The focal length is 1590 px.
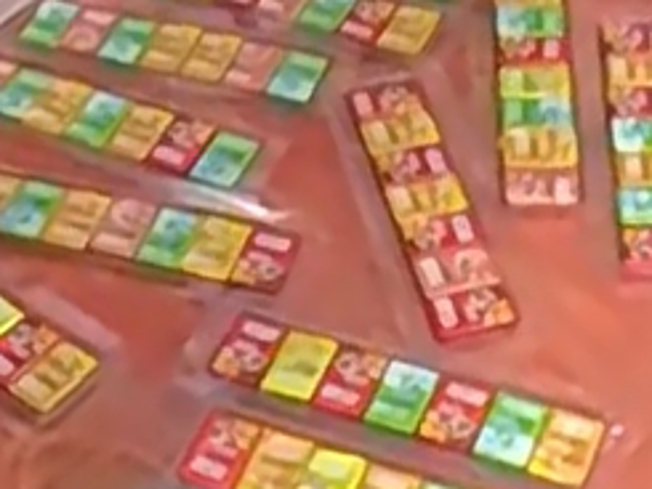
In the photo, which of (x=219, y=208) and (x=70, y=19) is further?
(x=70, y=19)

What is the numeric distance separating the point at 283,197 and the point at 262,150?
2.4 cm

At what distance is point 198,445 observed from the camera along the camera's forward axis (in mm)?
471

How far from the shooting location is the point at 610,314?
50.9cm

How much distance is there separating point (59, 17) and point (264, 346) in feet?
0.60

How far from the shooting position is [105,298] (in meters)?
0.52

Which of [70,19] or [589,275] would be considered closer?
[589,275]

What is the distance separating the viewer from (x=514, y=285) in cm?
51.4

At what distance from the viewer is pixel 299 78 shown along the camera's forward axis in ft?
1.90

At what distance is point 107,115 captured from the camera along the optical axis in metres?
0.57

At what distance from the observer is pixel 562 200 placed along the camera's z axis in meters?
0.54

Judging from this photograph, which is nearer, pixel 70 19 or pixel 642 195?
pixel 642 195

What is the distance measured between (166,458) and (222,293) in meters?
0.07

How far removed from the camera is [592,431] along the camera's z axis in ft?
1.54

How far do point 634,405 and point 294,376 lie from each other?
104 mm

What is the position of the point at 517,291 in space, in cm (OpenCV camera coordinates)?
(6.2, 1.5, 51.3)

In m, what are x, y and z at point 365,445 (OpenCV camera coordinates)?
(0.012, 0.060, 0.470)

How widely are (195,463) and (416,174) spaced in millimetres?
139

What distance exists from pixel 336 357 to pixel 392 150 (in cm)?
9.4

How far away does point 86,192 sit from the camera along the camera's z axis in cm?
54.7

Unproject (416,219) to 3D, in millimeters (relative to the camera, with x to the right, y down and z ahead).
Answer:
(30, -8, 530)
